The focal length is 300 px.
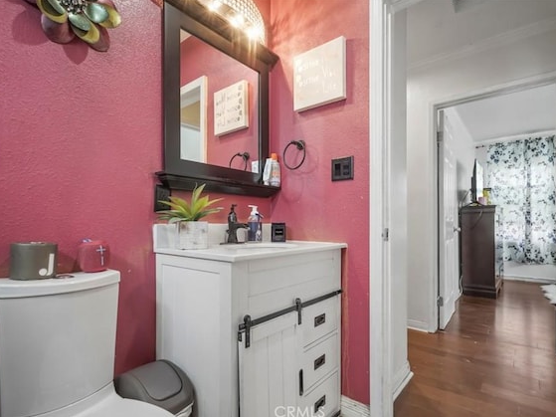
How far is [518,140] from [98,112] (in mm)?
5991

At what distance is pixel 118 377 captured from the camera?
108 cm

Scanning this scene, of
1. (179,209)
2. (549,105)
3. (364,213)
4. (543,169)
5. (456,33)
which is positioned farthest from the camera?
(543,169)

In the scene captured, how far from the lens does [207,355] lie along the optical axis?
104 cm

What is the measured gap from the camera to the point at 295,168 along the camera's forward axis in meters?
1.75

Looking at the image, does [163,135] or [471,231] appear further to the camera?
[471,231]

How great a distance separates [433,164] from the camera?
2.67 m

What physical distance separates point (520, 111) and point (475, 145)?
52.6 inches

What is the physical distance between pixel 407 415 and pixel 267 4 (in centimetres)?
248

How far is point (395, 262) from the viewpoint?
1626mm

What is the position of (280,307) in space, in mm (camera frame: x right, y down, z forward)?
(11, 384, 1161)

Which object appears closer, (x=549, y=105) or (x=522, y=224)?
(x=549, y=105)

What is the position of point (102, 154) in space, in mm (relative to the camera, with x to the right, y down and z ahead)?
(-678, -208, 1148)

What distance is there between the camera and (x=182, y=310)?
116cm

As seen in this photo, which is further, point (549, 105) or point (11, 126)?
point (549, 105)

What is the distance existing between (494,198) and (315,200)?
4811mm

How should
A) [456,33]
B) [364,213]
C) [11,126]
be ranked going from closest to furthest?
[11,126], [364,213], [456,33]

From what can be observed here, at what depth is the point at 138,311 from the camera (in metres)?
1.24

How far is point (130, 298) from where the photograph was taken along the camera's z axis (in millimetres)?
1218

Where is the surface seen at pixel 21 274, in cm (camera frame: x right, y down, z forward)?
(-76, 19, 87)

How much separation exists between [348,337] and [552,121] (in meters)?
4.95

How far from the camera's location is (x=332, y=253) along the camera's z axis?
1.46 meters

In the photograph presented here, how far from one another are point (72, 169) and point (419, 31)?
263cm
